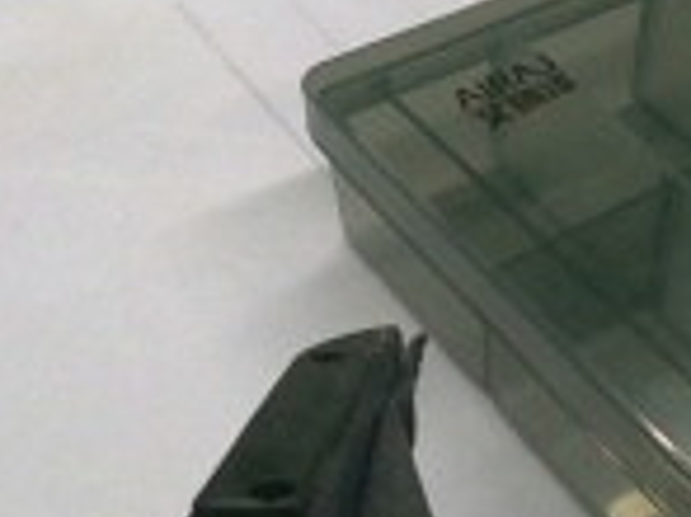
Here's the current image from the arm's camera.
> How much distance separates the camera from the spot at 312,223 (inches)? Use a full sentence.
The spot at 312,223 has a depth from the camera of 10 in.
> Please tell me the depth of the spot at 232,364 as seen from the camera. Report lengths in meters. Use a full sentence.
The z-distance from the camera to the spot at 232,364 is 0.24 m.
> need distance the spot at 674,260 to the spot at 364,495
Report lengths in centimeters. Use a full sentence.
The segment joining the spot at 674,260 and the spot at 364,495 has a length of 11 cm.
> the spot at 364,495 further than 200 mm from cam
No.
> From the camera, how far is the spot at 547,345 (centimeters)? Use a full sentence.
The estimated depth of the spot at 547,345 from the camera is 17 cm.
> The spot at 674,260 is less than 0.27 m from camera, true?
Yes.
